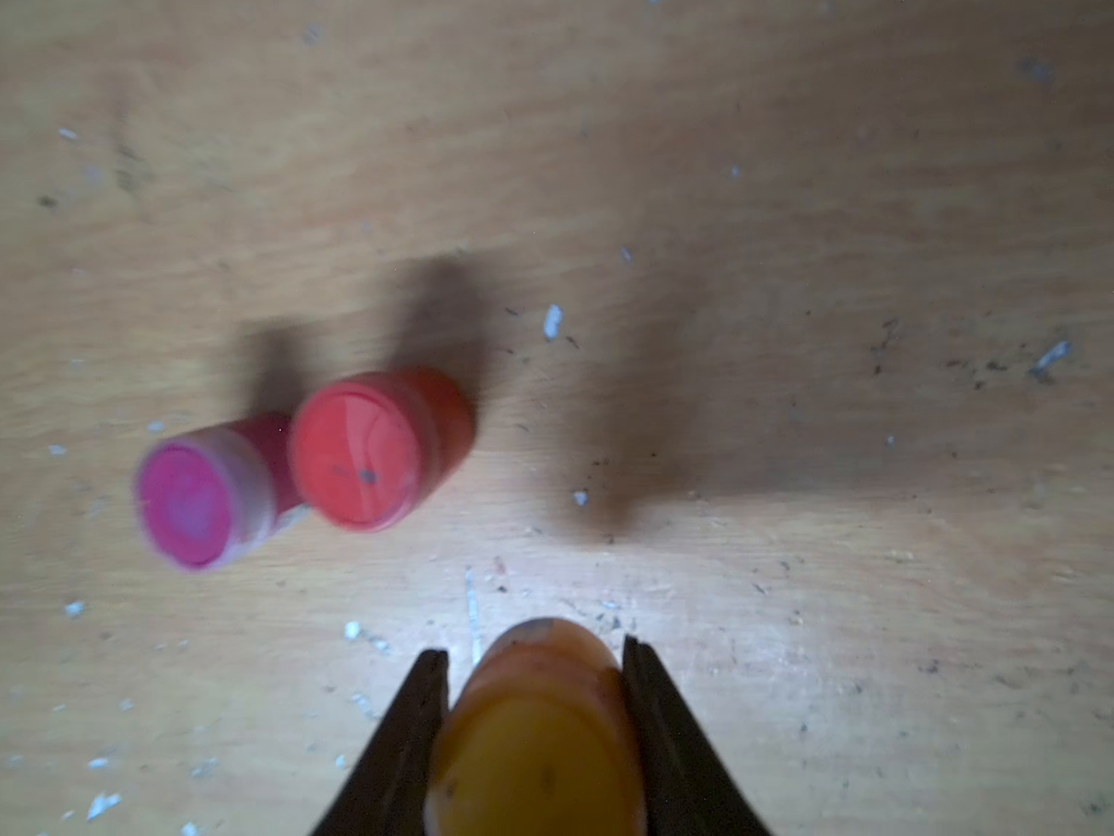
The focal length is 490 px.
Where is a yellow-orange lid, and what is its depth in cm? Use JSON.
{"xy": [530, 765], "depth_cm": 6.3}
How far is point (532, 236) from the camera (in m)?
0.124
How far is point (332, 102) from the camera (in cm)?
13.0
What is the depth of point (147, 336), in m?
0.153
